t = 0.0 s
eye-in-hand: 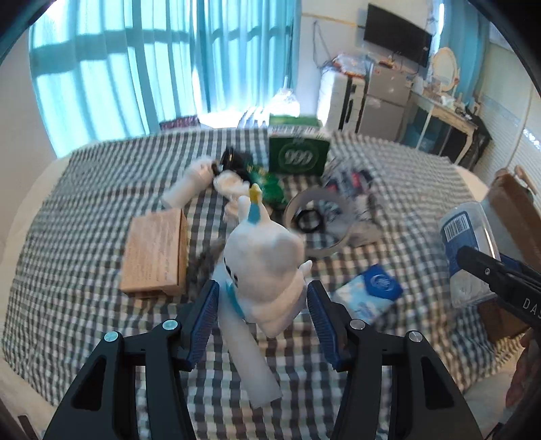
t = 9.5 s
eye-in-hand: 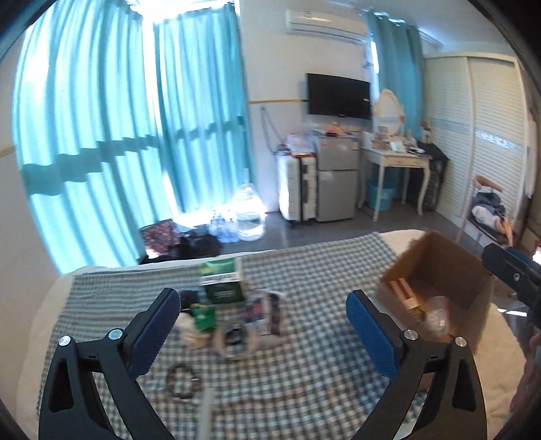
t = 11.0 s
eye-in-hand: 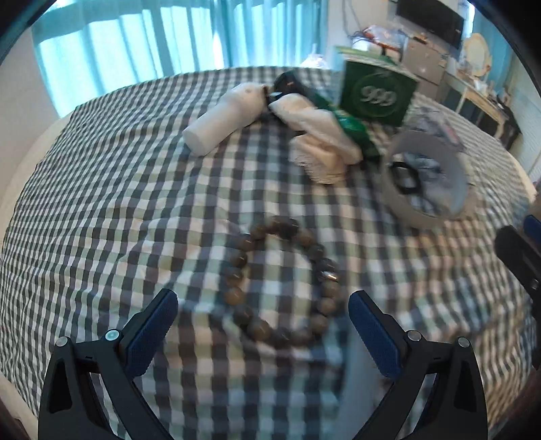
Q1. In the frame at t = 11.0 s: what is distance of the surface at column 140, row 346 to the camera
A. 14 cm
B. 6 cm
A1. B

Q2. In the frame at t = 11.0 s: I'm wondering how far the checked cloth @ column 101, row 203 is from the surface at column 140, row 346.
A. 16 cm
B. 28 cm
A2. A

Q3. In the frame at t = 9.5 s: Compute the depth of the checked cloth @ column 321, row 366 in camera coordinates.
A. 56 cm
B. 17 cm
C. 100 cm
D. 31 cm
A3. D

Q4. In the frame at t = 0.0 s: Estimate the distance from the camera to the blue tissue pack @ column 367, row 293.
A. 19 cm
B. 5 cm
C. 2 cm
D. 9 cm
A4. A

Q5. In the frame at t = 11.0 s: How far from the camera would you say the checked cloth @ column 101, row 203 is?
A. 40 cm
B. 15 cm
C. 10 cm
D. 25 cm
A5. B

